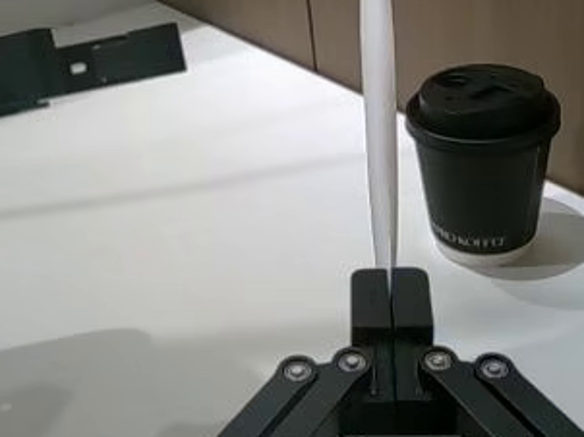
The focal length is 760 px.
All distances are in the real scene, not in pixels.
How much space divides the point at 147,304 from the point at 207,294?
3.7cm

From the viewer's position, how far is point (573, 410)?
0.370 meters

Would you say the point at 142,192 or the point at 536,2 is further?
the point at 142,192

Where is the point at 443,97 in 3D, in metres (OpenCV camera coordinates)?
(0.087, -0.069, 0.426)

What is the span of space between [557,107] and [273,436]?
0.337m

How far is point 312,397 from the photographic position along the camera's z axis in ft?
0.474

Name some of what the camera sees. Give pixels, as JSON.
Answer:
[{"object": "straw", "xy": [379, 103]}]

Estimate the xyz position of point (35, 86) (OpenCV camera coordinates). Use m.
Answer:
(-0.090, -0.047, 0.268)

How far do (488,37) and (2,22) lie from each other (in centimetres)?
64.5

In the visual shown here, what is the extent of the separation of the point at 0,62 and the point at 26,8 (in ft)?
2.414

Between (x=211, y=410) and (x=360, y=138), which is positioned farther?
(x=360, y=138)

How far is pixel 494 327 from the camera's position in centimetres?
42.3

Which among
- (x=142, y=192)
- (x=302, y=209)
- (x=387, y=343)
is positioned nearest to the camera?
(x=387, y=343)

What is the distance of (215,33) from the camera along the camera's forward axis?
858 mm

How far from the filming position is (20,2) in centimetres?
92.6

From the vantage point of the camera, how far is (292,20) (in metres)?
0.741

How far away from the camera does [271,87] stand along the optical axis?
72.1cm

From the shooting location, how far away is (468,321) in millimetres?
428
